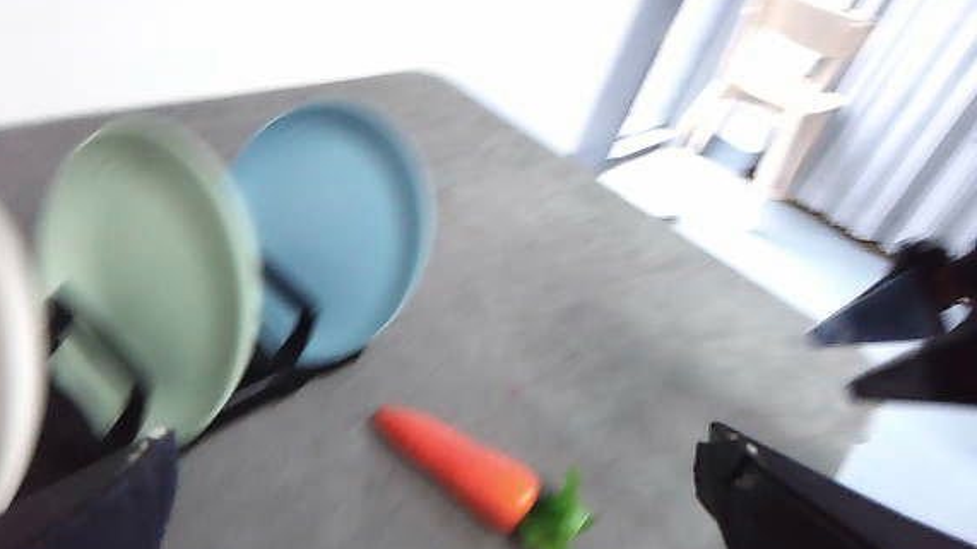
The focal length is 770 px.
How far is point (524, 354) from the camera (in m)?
0.712
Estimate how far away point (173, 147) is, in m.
0.465
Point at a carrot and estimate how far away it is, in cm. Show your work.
Pixel: (495, 486)
Edge pixels: (390, 405), (581, 530)
Size in the image = √((581 - 390)² + (530 - 405)²) = 228 px
Real size ≈ 16.9 cm
Depth = focal length × real size / size in the image = 770 × 16.9 / 228 = 57.1 cm
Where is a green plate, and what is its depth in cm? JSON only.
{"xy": [146, 233], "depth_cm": 51.1}
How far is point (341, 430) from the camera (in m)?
0.580
